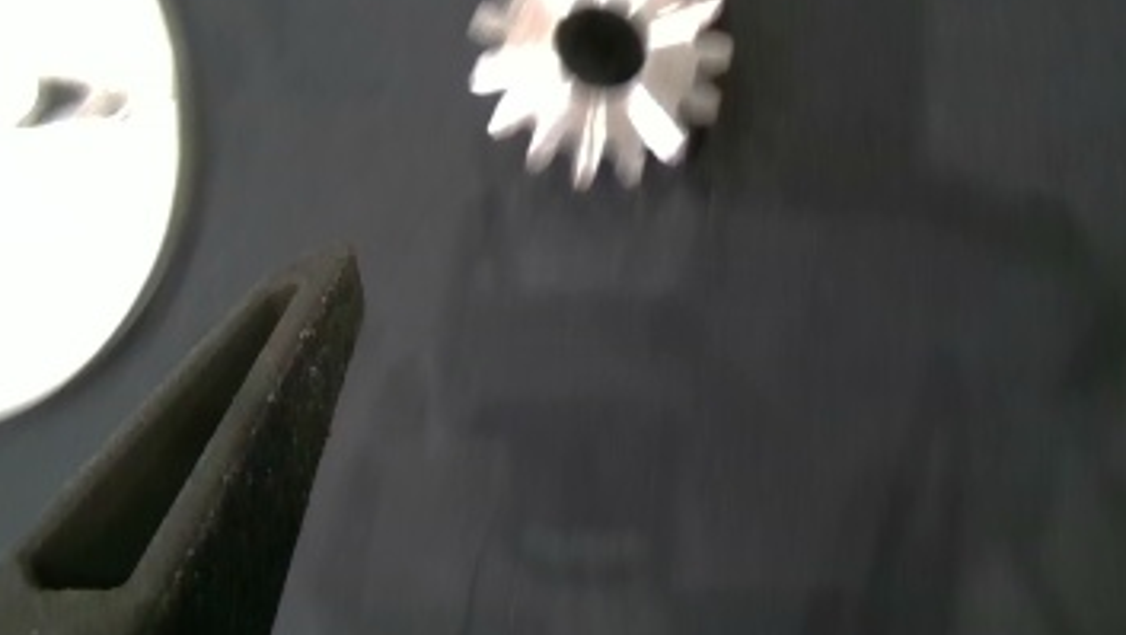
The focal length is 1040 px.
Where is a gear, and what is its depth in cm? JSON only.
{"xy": [601, 62], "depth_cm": 17.2}
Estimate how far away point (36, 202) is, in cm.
20.1
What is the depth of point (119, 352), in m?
0.216
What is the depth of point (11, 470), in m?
0.226
